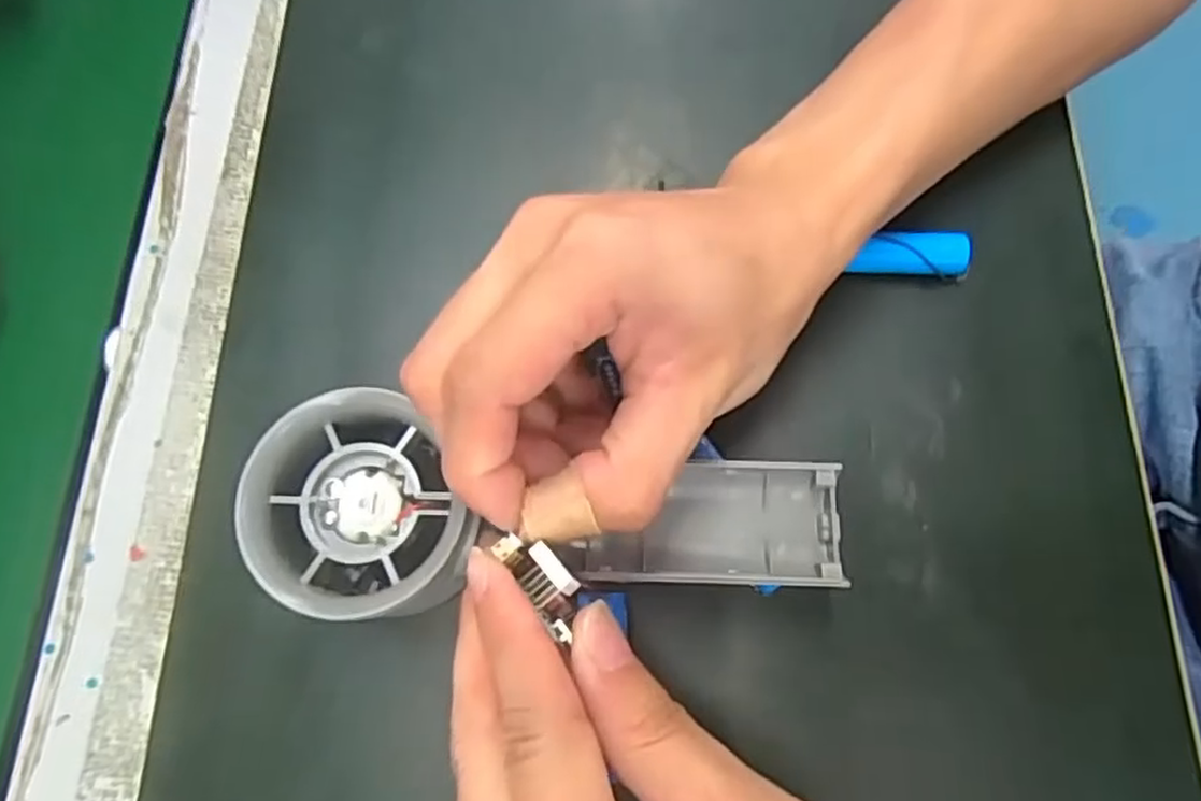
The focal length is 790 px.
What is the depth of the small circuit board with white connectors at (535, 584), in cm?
18.6
